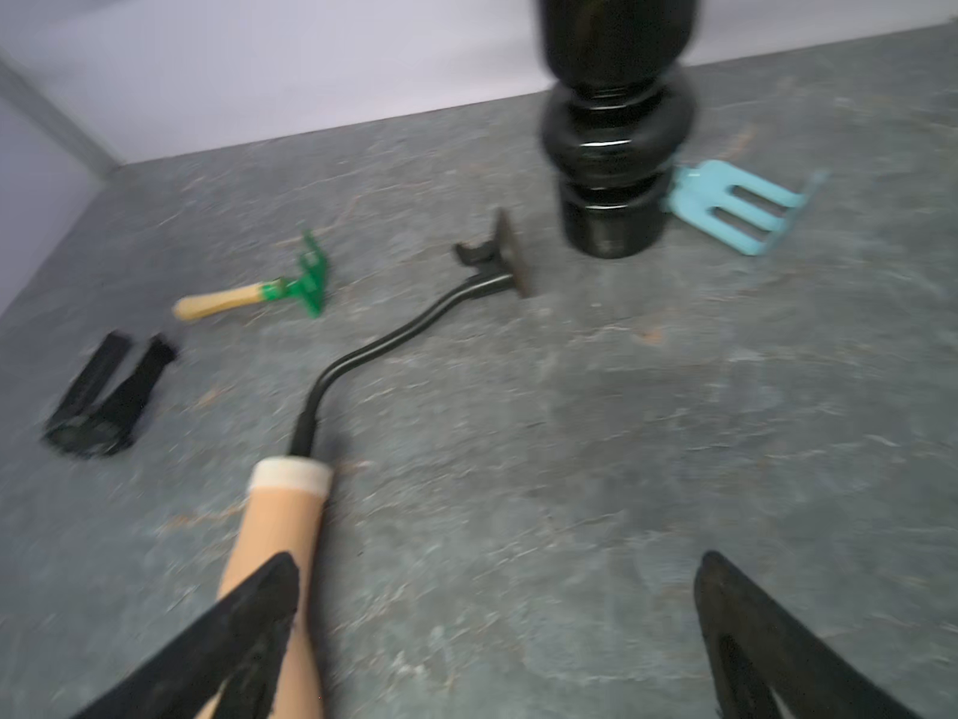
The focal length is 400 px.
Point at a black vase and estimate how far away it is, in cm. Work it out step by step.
Location: (622, 106)
Opposite edges: (541, 129), (690, 129)
Apparent span = 690 − 541 = 149 px
Actual span ≈ 9.3 cm
Depth = focal length × actual span / apparent span = 400 × 9.3 / 149 = 25.0 cm
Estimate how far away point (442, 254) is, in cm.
37.7
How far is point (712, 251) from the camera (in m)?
0.31
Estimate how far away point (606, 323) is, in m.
0.30
